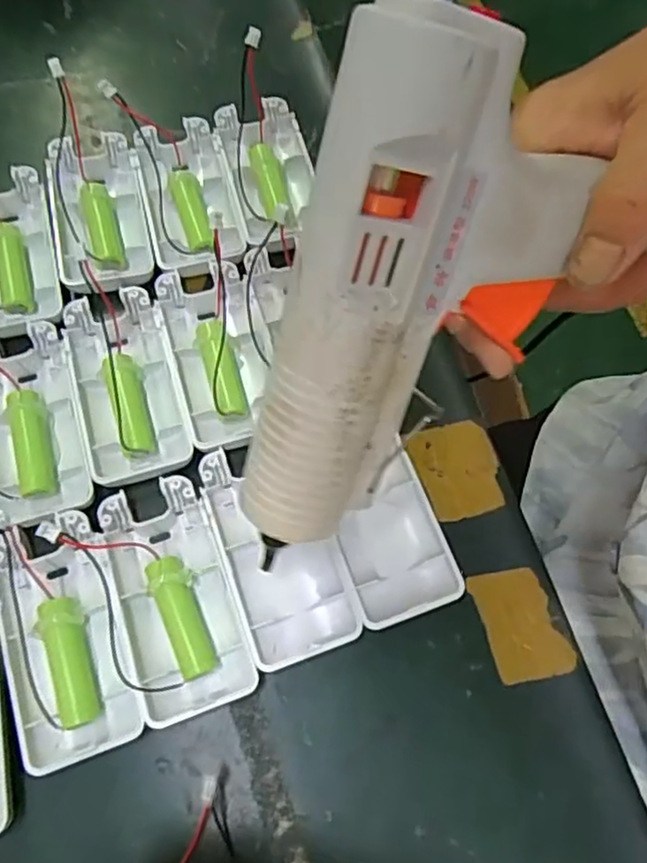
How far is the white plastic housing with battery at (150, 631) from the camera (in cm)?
27.5
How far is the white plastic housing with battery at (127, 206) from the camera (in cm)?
34.0
